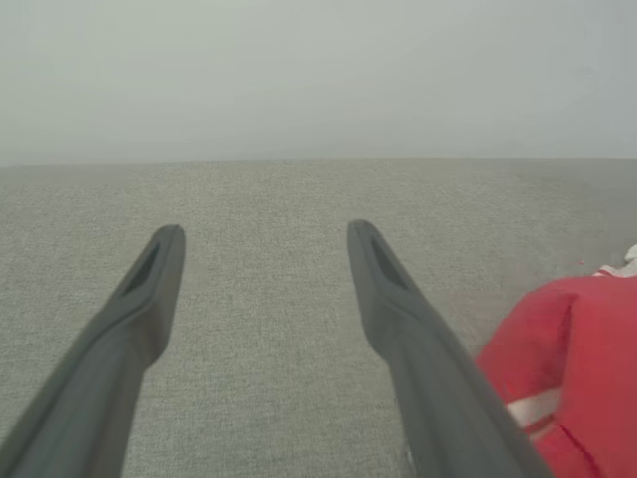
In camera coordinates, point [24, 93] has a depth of 49.3 cm.
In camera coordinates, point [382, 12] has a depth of 52.4 cm.
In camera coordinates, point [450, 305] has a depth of 28.2 cm.
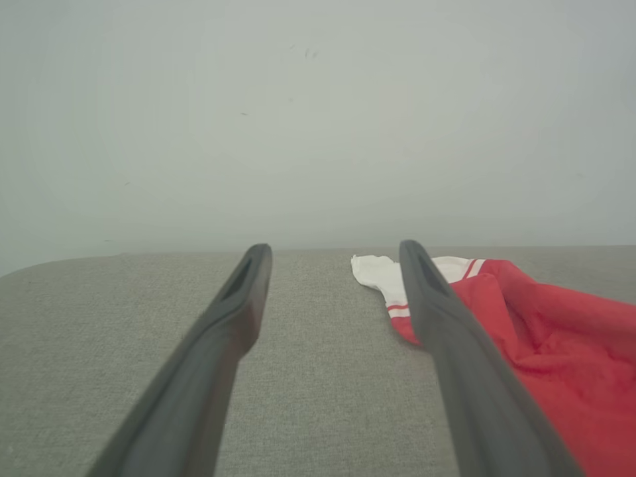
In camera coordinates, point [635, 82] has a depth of 52.5 cm.
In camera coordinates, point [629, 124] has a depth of 56.0 cm.
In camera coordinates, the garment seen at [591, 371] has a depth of 19.4 cm.
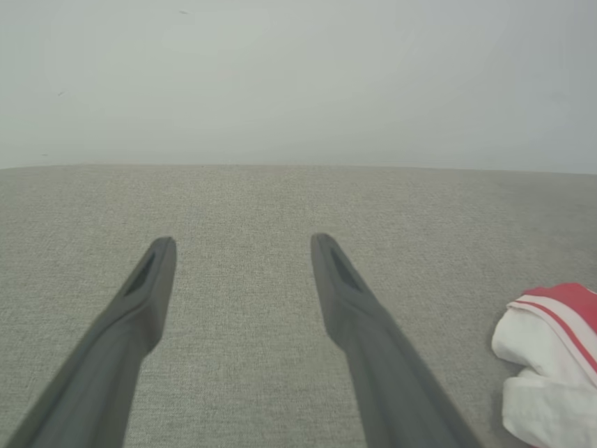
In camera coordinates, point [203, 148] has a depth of 59.9 cm.
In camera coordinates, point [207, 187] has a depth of 39.0 cm.
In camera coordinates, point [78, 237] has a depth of 29.3 cm.
